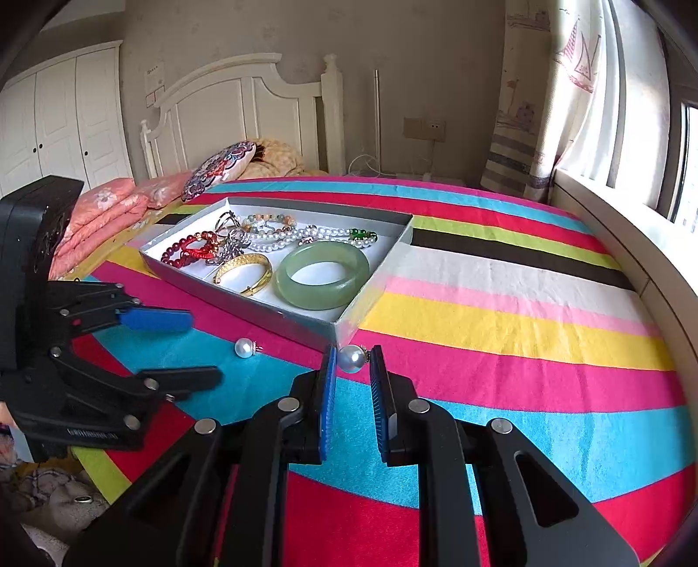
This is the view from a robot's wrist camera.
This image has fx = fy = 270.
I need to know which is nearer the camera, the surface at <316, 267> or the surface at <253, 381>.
The surface at <253, 381>.
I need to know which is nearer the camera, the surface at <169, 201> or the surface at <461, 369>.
The surface at <461, 369>.
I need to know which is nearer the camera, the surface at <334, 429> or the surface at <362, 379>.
The surface at <334, 429>.
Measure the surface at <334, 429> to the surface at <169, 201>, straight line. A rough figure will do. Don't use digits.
One hundred forty-four centimetres.
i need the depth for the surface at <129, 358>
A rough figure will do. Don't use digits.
Seventeen centimetres.
